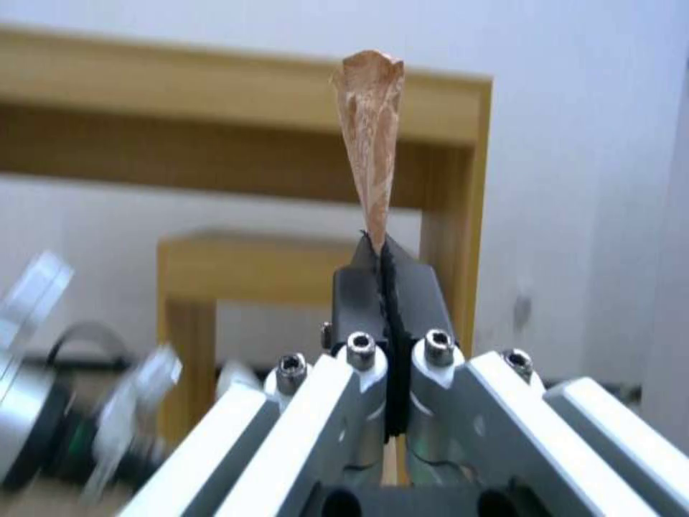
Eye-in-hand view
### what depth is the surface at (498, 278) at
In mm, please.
Somewhere near 1465 mm.

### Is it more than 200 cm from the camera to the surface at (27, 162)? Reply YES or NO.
NO

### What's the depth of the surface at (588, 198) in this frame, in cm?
Around 147.7 cm.

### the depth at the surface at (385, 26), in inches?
Approximately 54.2 in.

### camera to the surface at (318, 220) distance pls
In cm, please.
I'd estimate 138.9 cm.

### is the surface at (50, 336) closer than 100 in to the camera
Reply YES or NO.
YES

